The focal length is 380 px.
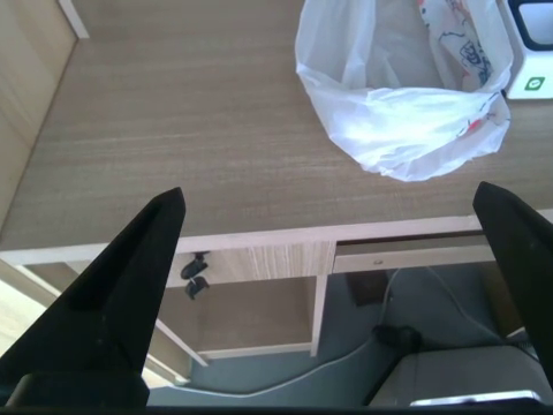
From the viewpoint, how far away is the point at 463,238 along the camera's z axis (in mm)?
451

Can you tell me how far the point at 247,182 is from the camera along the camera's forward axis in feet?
1.263

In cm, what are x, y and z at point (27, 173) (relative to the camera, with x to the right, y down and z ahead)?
(-25.6, -3.5, 40.5)

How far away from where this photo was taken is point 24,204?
15.10 inches

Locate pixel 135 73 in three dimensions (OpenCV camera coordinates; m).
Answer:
(-0.176, -0.168, 0.491)

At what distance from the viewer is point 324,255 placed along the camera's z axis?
43.8cm

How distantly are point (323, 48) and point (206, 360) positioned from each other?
30.98 inches

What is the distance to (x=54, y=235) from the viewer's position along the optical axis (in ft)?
1.187

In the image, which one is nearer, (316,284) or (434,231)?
(434,231)

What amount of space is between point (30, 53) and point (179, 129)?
0.185 m

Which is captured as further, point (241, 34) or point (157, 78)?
point (241, 34)

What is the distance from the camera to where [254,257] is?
0.429 metres

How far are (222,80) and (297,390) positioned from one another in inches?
29.50

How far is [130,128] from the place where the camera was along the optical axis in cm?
43.5

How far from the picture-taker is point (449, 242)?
0.449m

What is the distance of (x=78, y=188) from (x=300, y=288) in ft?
2.115

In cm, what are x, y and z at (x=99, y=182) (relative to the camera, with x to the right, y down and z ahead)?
(-17.7, -2.4, 39.3)

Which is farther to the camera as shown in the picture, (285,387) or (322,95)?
(285,387)

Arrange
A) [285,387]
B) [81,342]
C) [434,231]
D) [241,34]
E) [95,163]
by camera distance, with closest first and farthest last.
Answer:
[81,342], [434,231], [95,163], [241,34], [285,387]

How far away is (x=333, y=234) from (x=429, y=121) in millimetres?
132

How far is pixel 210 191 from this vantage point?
1.247ft

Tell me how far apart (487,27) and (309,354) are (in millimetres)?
811

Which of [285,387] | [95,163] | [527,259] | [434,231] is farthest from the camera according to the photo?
[285,387]
